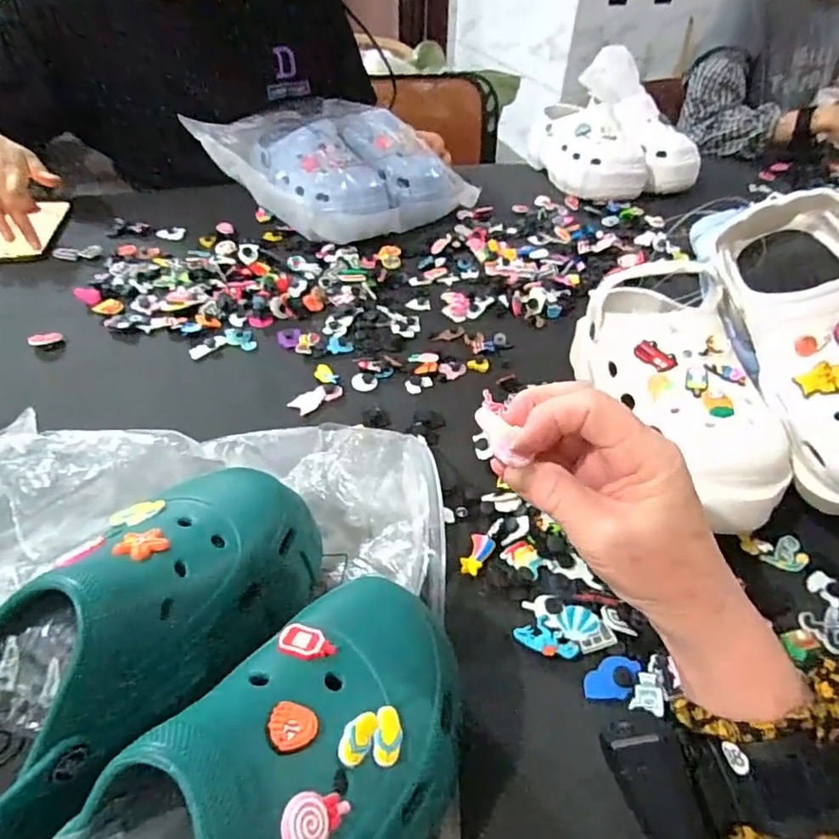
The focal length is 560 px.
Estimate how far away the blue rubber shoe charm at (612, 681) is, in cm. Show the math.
Edge pixels: (583, 680), (638, 680)
Physical size ≈ 3.4 cm
Apparent size = 638 − 583 = 55 px
Distance from the camera = focal length × physical size ÷ apparent size = 560 × 3.4 ÷ 55 = 34.6 cm
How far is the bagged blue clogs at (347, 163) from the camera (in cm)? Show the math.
Edge pixels: (179, 115), (478, 196)
Physical size ≈ 44.9 cm
Apparent size = √((478 − 179)² + (196 − 115)²) = 310 px
Distance from the camera = focal length × physical size ÷ apparent size = 560 × 44.9 ÷ 310 = 81.1 cm
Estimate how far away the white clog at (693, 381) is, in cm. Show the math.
Edge pixels: (624, 269), (742, 535)
Physical size ≈ 23.0 cm
Apparent size = √((742 − 624)² + (535 − 269)²) = 291 px
Distance from the camera = focal length × physical size ÷ apparent size = 560 × 23.0 ÷ 291 = 44.3 cm
